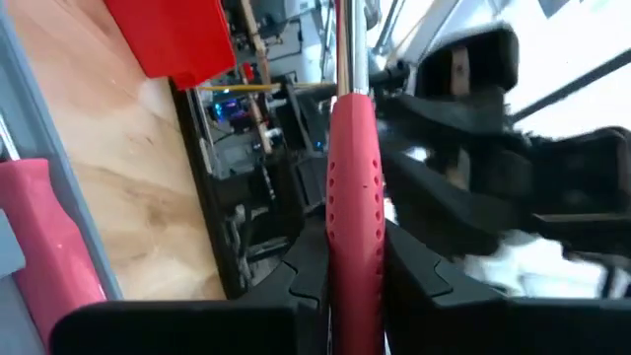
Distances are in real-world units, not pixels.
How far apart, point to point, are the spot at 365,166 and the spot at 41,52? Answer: 22.8 centimetres.
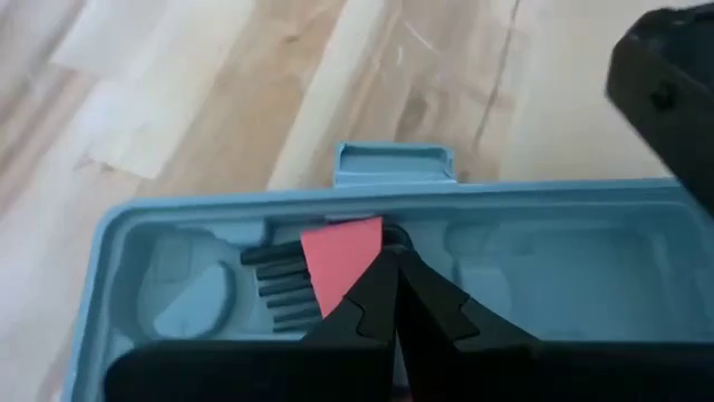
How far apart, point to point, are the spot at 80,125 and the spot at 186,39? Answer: 5.6 centimetres.
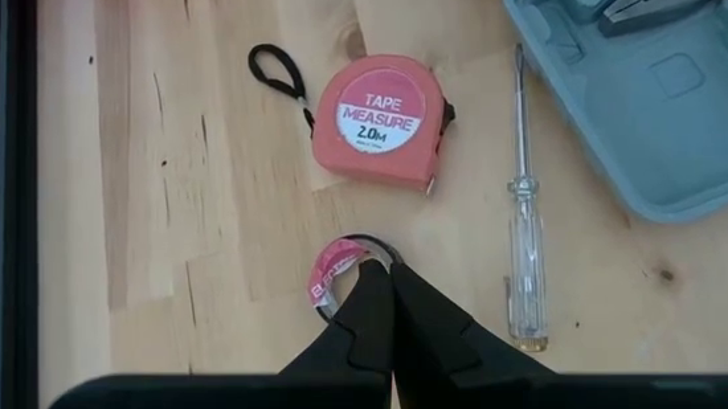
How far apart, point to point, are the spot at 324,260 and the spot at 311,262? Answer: 1.8 centimetres.
